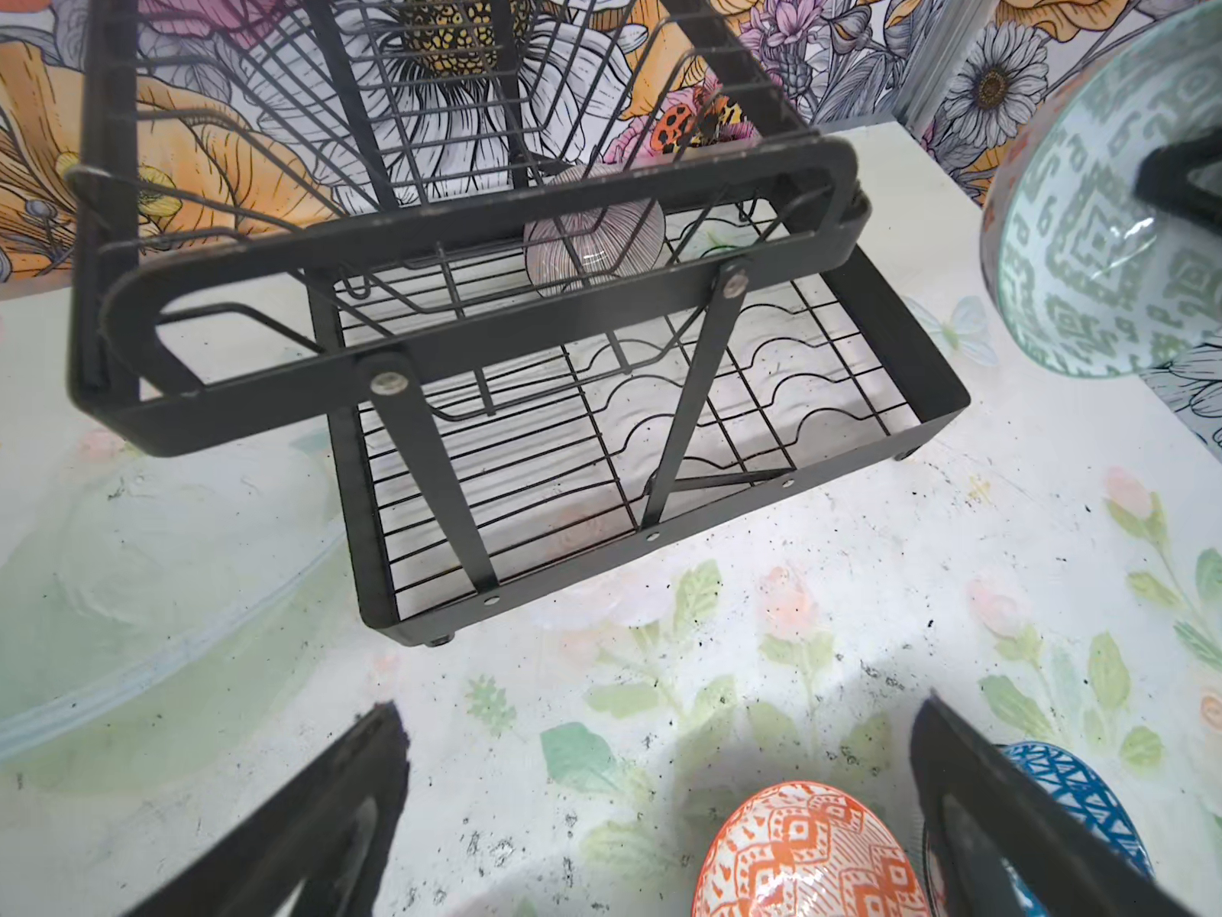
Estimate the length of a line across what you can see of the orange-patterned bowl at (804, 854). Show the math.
Actual span ≈ 9.5 cm
Edge pixels: (710, 848), (901, 848)
Apparent span = 901 − 710 = 191 px
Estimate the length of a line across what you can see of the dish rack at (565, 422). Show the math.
Actual span ≈ 44.1 cm
Edge pixels: (72, 322), (916, 322)
Apparent span = 916 − 72 = 844 px
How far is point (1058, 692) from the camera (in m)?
0.357
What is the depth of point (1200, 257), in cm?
21.1
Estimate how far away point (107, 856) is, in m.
0.254
